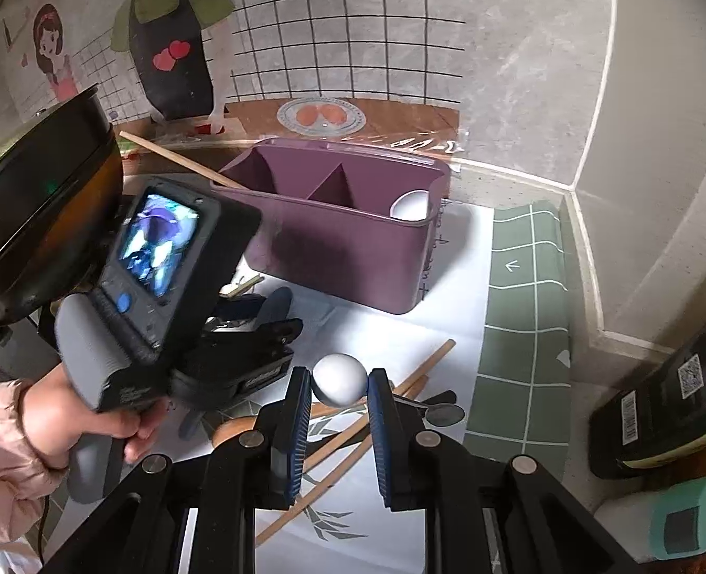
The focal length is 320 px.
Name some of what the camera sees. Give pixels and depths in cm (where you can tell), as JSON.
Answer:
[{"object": "black pan", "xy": [15, 216]}, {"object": "cartoon poster", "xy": [173, 42], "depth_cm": 29.9}, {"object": "dark bottle", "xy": [682, 399]}, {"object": "white spoon", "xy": [338, 379], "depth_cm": 11.4}, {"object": "green grid mat", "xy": [525, 305], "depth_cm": 26.5}]

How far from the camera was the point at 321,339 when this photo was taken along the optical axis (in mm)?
271

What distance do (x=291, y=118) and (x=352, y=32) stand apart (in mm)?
144

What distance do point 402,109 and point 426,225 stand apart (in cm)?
19.3

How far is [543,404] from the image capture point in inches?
8.23

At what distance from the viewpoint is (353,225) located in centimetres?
22.0

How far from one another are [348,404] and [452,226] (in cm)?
28.2

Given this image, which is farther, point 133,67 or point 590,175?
point 133,67

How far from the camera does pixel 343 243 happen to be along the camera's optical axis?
23.8 cm

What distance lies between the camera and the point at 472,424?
0.215 meters

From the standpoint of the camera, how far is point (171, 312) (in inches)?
4.84

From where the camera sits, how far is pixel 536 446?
0.627ft

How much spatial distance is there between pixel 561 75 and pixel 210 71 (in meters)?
0.422

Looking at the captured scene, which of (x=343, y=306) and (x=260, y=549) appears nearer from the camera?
(x=260, y=549)

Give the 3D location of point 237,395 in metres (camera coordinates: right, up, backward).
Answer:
(-0.061, -0.057, -0.156)

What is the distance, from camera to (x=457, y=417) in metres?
0.219

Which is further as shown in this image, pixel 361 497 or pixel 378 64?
pixel 378 64

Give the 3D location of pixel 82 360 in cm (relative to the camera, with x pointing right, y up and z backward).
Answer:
(-12.5, -3.3, -10.7)
